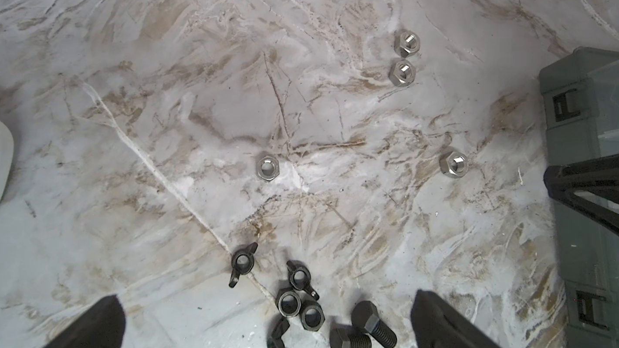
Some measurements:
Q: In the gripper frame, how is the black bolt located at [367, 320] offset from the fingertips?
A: Right 8.6 cm, down 15.2 cm and forward 10.3 cm.
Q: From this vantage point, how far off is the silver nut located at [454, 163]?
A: 31.3 cm.
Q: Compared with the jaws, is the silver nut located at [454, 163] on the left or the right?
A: Right.
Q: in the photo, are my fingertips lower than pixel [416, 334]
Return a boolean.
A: False.
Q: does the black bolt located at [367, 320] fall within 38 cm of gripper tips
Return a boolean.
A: True
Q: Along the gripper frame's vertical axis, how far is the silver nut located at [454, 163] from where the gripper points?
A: Down 6.8 cm.
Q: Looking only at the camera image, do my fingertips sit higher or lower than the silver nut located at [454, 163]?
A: Lower.
